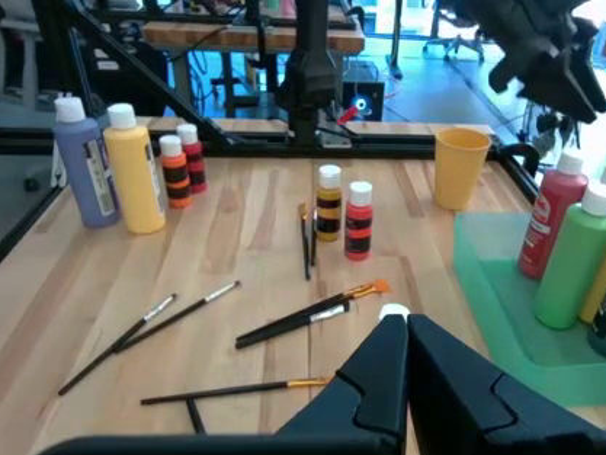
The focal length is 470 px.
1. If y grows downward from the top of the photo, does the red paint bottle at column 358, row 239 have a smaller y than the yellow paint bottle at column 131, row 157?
no
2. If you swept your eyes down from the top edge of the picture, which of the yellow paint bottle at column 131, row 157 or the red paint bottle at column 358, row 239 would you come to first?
the yellow paint bottle
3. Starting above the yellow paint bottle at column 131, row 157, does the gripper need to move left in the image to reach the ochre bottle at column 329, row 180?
no
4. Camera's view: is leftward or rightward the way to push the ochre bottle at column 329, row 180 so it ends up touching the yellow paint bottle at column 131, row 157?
leftward
